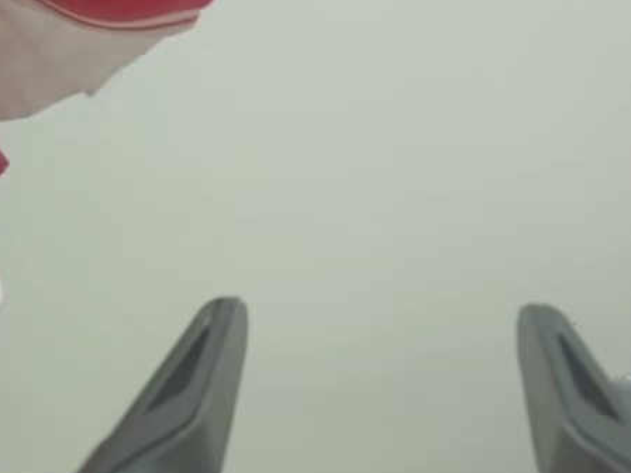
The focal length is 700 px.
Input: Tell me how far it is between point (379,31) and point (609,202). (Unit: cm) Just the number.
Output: 27.8
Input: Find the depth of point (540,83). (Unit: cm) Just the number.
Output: 64.1
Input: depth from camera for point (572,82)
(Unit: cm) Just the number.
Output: 63.5
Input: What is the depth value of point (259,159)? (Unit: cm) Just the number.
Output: 71.2
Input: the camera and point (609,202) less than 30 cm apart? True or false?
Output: false
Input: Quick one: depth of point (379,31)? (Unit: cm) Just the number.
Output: 65.5
